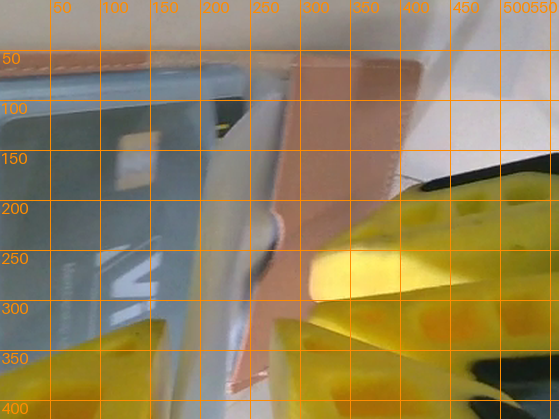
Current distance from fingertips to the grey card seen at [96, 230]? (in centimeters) 3.1 cm
